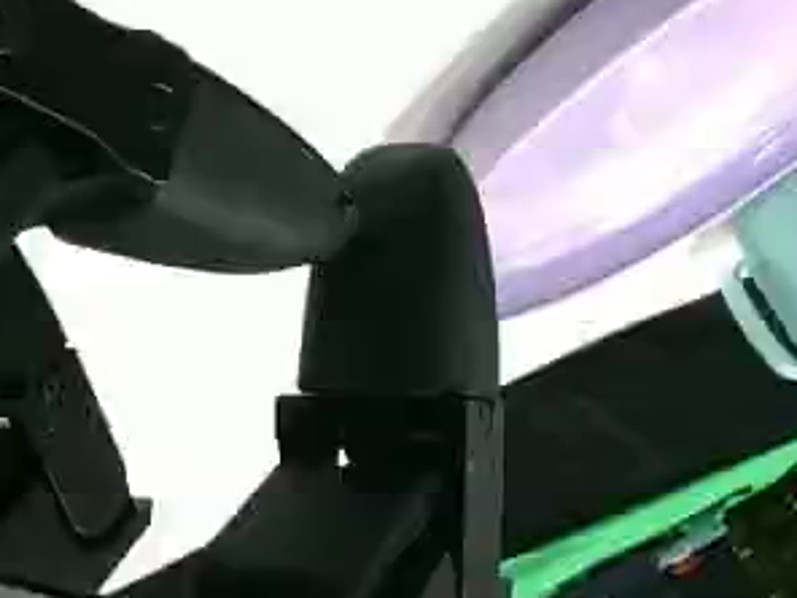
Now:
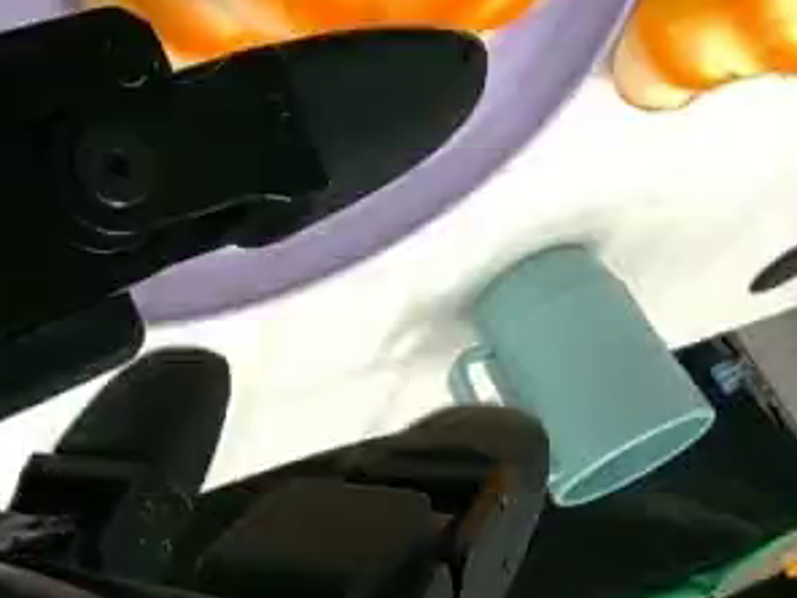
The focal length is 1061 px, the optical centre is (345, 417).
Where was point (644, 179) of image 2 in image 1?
out of view
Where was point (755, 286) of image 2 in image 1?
out of view
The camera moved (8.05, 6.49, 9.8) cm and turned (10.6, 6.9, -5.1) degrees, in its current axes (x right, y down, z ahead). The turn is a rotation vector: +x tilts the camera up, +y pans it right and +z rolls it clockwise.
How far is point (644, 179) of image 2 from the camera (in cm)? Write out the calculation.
Match in image 1: out of view, so can't triangulate
Depth: about 44.0 cm
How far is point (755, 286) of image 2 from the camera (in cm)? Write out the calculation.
Match in image 1: out of view, so can't triangulate
Depth: about 64.2 cm
